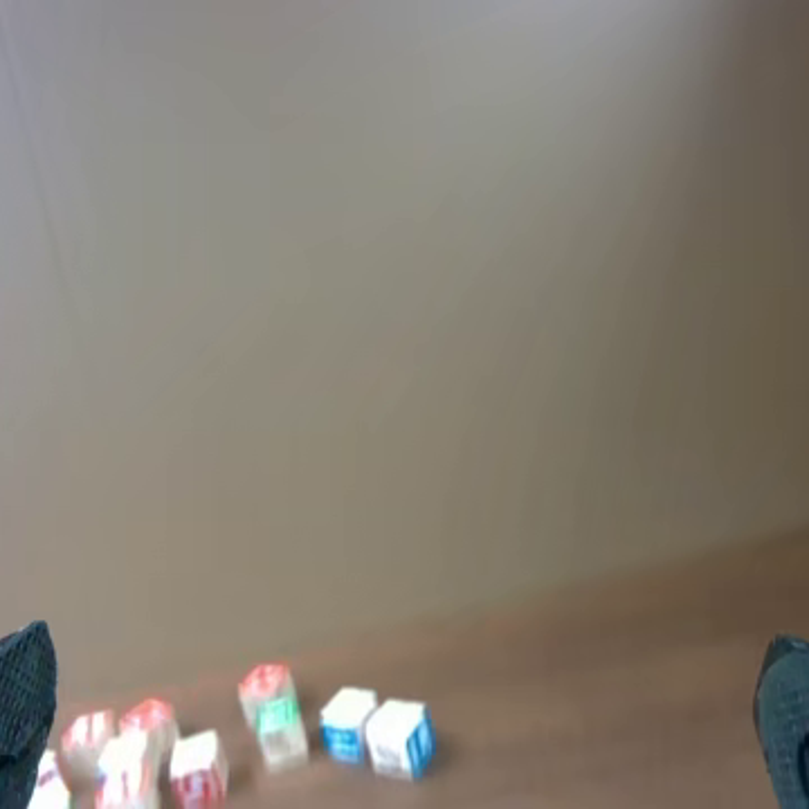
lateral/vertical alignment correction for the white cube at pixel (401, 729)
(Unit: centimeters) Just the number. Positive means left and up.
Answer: (0.5, -30.7)
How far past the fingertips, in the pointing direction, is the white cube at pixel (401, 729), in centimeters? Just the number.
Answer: 26.0
